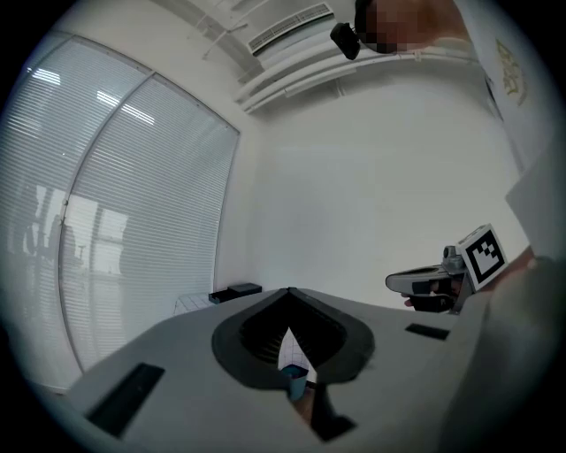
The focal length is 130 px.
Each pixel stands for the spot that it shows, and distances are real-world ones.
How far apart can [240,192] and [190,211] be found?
0.516 metres

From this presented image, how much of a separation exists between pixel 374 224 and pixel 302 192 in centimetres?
59.0

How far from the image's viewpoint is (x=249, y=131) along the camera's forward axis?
1389mm

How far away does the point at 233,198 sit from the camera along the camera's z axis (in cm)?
118.0

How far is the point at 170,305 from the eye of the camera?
65.0 centimetres

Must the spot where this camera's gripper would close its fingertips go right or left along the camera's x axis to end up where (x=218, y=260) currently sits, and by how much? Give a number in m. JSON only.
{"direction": "left", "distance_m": 0.544}

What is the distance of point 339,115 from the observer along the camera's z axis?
1039 millimetres

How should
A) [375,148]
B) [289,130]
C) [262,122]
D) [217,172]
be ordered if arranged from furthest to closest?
1. [262,122]
2. [289,130]
3. [217,172]
4. [375,148]

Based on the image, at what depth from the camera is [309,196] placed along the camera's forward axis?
1024mm

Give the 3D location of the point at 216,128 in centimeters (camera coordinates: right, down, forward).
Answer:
(-65.4, -93.1, 102.9)

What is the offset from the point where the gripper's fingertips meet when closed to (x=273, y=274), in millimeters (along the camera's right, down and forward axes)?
(-95, 335, 909)

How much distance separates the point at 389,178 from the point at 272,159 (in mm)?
1101

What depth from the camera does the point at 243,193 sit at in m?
1.287

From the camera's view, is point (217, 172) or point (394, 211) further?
point (217, 172)

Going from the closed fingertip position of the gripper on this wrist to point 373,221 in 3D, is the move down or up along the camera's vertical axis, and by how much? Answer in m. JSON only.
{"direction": "up", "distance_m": 0.080}

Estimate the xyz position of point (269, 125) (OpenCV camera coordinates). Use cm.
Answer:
(-21.0, -138.1, 156.9)

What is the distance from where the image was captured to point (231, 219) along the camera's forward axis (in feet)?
3.779

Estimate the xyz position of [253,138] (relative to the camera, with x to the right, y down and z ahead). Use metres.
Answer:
(-0.382, -1.069, 1.438)

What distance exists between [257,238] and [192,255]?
0.558 metres

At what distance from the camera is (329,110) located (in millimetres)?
1111

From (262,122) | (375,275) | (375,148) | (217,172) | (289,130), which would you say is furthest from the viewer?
(262,122)

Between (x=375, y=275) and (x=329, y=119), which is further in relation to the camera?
(x=329, y=119)

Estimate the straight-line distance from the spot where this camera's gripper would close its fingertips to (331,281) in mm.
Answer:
812

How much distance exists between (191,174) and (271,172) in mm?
742

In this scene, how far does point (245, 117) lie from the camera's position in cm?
133.2

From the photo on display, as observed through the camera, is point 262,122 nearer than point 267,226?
No

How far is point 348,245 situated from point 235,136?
1.491 metres
